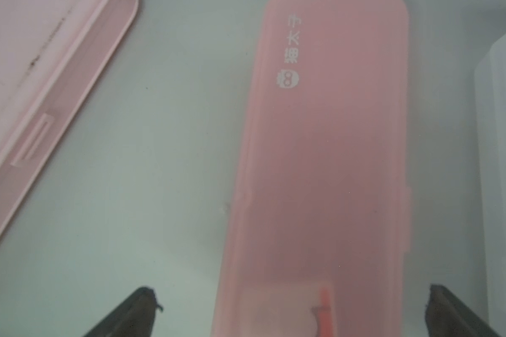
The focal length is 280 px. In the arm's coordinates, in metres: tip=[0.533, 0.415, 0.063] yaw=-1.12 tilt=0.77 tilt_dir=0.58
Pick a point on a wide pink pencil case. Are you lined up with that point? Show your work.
Wide pink pencil case: pixel (3, 83)
Going straight down, the gripper lands at: (304, 273)
Offset right in the image: about -0.148 m
Offset up in the image: about 0.082 m
Image right, in the arm's axes = (cos(yaw), sin(yaw)) = (cos(-1.12), sin(-1.12)) = (0.436, -0.900)
Image up, in the arm's axes = (-sin(yaw), cos(yaw)) = (0.900, 0.436)
Move = offset right * image right + offset up * image up = -0.148 * (0.436, -0.900) + 0.082 * (0.900, 0.436) = (0.009, 0.169) m
Target = tip + move = (0.533, 0.415) + (0.009, 0.169) = (0.542, 0.584) m
Distance to move = sqrt(0.009^2 + 0.169^2) = 0.169 m
Lined up (within 0.02 m)? 0.169 >= 0.02, so no
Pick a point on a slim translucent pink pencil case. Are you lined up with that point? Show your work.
Slim translucent pink pencil case: pixel (330, 125)
Going straight down, the gripper lands at: (304, 273)
Offset right in the image: about 0.014 m
Offset up in the image: about 0.062 m
Image right, in the arm's axes = (cos(yaw), sin(yaw)) = (cos(-1.12), sin(-1.12)) = (0.436, -0.900)
Image up, in the arm's axes = (-sin(yaw), cos(yaw)) = (0.900, 0.436)
Move = offset right * image right + offset up * image up = 0.014 * (0.436, -0.900) + 0.062 * (0.900, 0.436) = (0.062, 0.014) m
Target = tip + move = (0.533, 0.415) + (0.062, 0.014) = (0.595, 0.429) m
Distance to move = sqrt(0.062^2 + 0.014^2) = 0.064 m
Lined up (within 0.02 m)? 0.064 >= 0.02, so no
